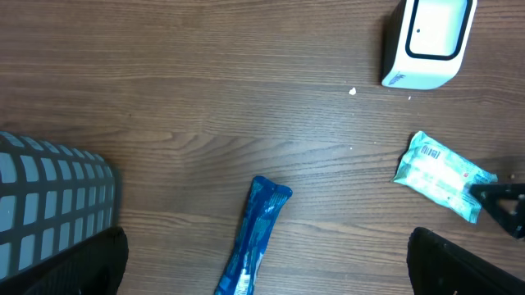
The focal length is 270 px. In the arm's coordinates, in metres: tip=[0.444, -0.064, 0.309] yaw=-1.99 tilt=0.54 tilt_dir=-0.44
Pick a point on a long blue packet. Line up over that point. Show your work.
Long blue packet: pixel (271, 195)
Going straight down, the gripper lands at: (260, 189)
Gap right in the picture ≈ 0.015 m
Gap up in the picture ≈ -0.006 m
Picture right, in the arm's axes = (cos(yaw), sin(yaw)) = (cos(-1.99), sin(-1.99)) = (-0.407, -0.913)
Picture up, in the arm's axes = (-sin(yaw), cos(yaw)) = (0.913, -0.407)
Move = gap right * picture right + gap up * picture up = 0.015 * (-0.407, -0.913) + (-0.006) * (0.913, -0.407) = (-0.012, -0.011) m
Goal = tip + move = (0.444, -0.064) + (-0.012, -0.011) = (0.432, -0.075) m
Distance to move = sqrt((-0.012)^2 + (-0.011)^2) = 0.016 m
Lined up already (within 0.02 m)? 0.016 < 0.02, so yes
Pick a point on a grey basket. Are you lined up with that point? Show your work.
Grey basket: pixel (59, 180)
Going straight down, the gripper lands at: (260, 189)
Gap right in the picture ≈ -0.196 m
Gap up in the picture ≈ 0.015 m
Picture right, in the arm's axes = (cos(yaw), sin(yaw)) = (cos(-1.99), sin(-1.99)) = (-0.407, -0.913)
Picture up, in the arm's axes = (-sin(yaw), cos(yaw)) = (0.913, -0.407)
Move = gap right * picture right + gap up * picture up = -0.196 * (-0.407, -0.913) + 0.015 * (0.913, -0.407) = (0.093, 0.173) m
Goal = tip + move = (0.444, -0.064) + (0.093, 0.173) = (0.537, 0.109) m
Distance to move = sqrt(0.093^2 + 0.173^2) = 0.196 m
Lined up (within 0.02 m)? 0.196 >= 0.02, so no
